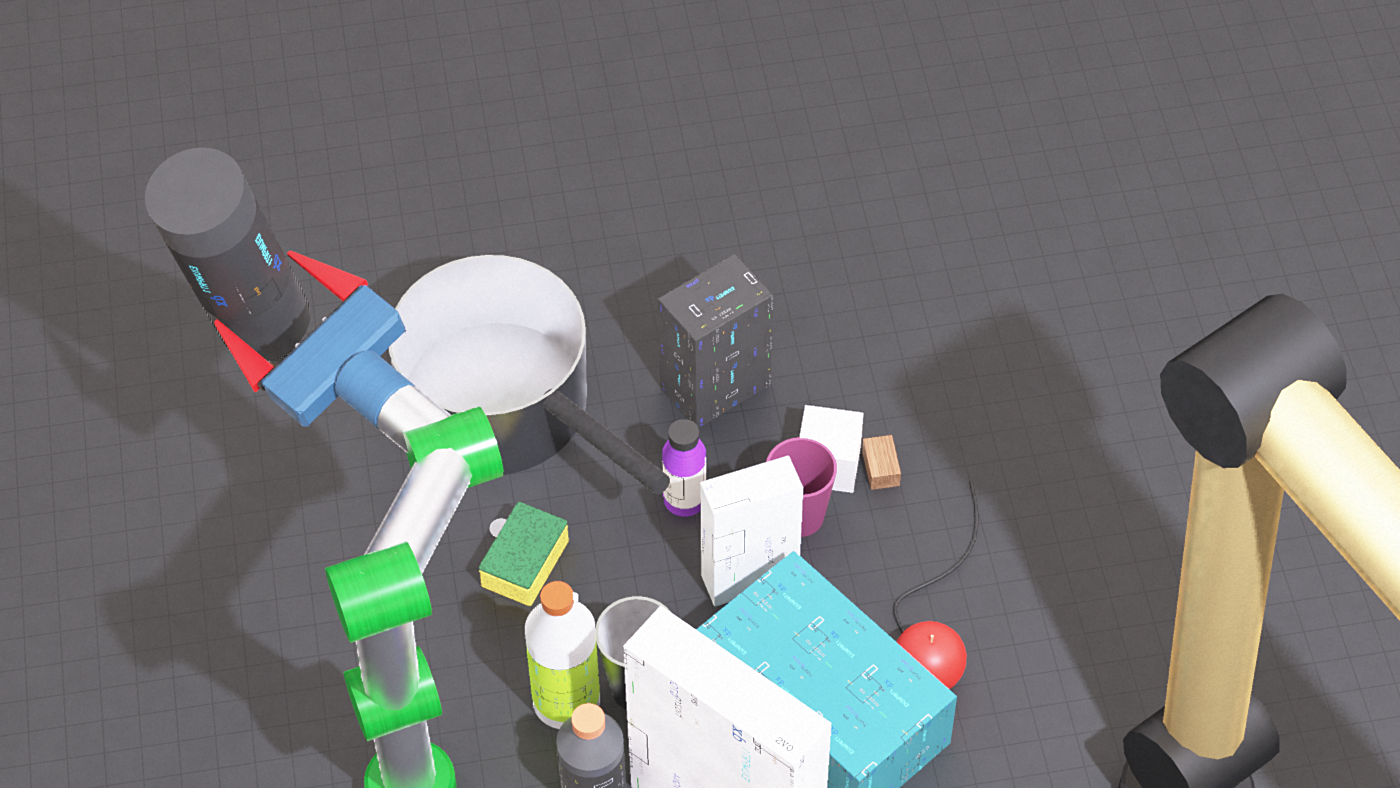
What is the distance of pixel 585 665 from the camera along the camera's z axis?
269.3 centimetres

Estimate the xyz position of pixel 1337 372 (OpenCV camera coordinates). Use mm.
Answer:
(487, -16, 2193)

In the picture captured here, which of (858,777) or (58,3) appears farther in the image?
(58,3)

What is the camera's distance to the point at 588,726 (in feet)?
8.590

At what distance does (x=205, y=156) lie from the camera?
250.1cm

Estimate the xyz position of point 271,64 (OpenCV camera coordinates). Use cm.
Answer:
(-48.7, -37.5, 326.2)

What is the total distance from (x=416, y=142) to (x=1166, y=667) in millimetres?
1022

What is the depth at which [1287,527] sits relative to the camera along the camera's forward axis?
2904 millimetres

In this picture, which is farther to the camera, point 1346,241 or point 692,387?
point 1346,241

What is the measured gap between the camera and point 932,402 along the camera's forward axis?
2.993 m

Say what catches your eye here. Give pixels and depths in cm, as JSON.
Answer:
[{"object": "bottle", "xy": [561, 655], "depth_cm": 266.2}]

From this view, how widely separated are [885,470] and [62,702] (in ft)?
2.785

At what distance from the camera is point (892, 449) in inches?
115.41

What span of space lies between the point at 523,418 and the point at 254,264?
1.367 feet

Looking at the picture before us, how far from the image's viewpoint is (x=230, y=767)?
2756 mm

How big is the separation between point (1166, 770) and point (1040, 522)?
1.273ft

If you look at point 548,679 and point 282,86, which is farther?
point 282,86

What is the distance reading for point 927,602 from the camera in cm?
285.6
